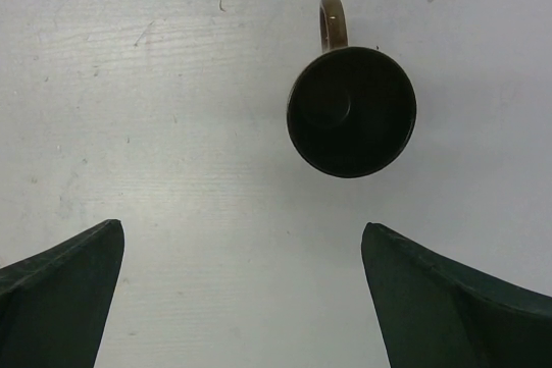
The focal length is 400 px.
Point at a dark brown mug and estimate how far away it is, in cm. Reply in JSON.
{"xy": [350, 113], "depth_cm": 27.4}
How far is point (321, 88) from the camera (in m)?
0.278
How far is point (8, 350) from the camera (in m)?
0.077
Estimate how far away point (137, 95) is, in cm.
28.9
